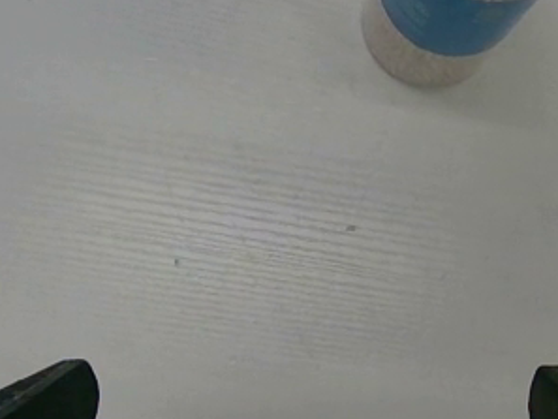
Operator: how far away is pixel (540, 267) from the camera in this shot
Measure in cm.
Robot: about 31.5 centimetres
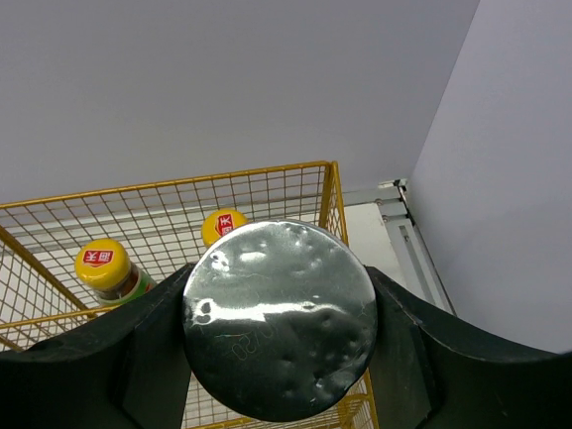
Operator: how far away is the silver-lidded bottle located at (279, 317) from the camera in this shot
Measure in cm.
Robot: about 10.5 centimetres
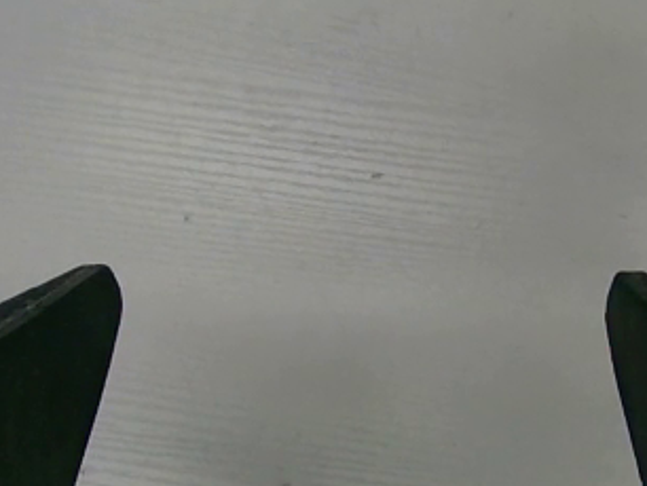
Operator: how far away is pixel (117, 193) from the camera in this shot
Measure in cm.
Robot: about 32.1 centimetres
